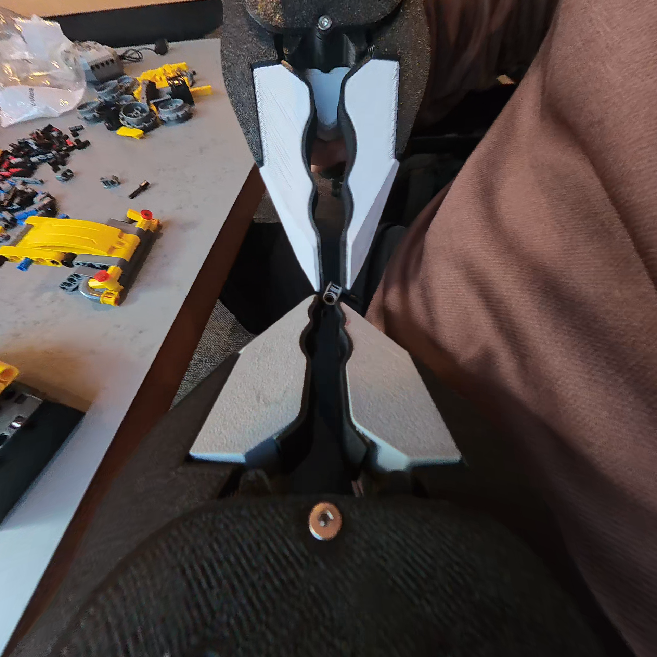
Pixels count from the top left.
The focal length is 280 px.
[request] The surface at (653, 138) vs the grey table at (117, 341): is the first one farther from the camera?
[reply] nope
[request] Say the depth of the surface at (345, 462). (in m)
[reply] about 0.208 meters
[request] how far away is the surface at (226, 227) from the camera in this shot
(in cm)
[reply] about 23.4 centimeters
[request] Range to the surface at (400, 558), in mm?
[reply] about 45 millimeters
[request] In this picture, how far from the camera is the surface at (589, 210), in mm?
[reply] about 90 millimeters
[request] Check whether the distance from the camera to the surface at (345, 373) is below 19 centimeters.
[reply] yep
